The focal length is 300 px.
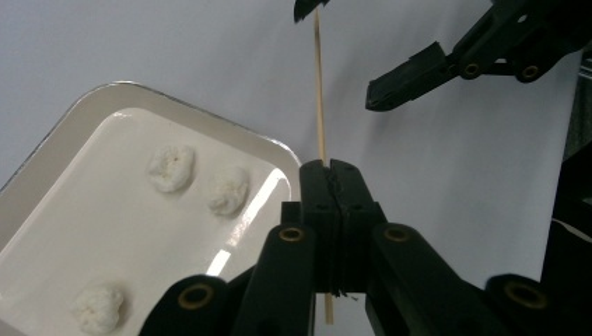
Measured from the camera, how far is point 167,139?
190 mm

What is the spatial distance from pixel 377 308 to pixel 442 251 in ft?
0.38

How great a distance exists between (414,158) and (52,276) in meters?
0.21

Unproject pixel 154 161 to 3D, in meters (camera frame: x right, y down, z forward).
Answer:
(-0.081, -0.004, 0.174)

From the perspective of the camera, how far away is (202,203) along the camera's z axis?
0.17 m

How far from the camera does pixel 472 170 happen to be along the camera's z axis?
0.18 m

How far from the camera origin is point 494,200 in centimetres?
17.7

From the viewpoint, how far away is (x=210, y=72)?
0.21 meters

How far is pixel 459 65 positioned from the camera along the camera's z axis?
12.7 cm

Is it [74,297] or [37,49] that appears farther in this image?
[37,49]

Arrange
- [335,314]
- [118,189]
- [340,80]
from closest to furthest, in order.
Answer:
[335,314], [118,189], [340,80]

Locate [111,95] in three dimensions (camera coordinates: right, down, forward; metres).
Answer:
(-0.115, -0.045, 0.188)

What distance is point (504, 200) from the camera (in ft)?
0.58

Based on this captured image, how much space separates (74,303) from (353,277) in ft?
0.48

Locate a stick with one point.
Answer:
[319,90]

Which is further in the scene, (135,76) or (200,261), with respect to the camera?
(135,76)

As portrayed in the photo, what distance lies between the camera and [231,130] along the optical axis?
17.8 centimetres

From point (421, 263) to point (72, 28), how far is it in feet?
0.92
